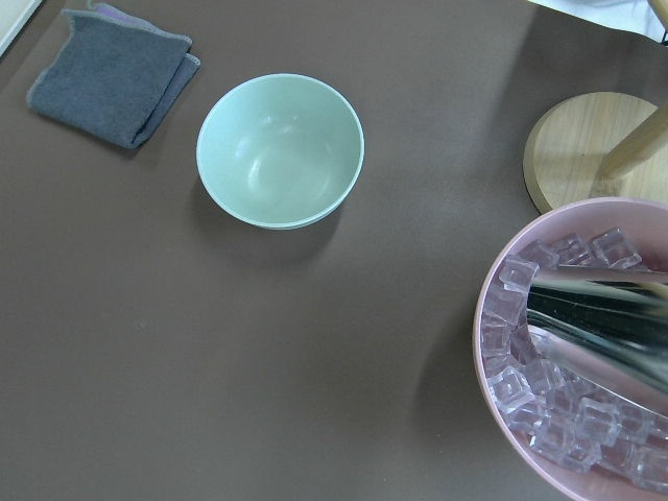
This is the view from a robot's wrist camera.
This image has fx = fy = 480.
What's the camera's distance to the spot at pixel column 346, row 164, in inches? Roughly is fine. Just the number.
16
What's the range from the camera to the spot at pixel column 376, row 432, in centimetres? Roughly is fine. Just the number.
38
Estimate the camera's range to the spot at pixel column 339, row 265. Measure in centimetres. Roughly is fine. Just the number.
42
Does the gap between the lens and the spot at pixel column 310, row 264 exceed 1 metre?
nope
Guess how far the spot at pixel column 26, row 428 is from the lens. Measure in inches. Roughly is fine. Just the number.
15
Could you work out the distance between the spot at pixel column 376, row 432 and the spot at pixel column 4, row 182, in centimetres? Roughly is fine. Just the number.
40
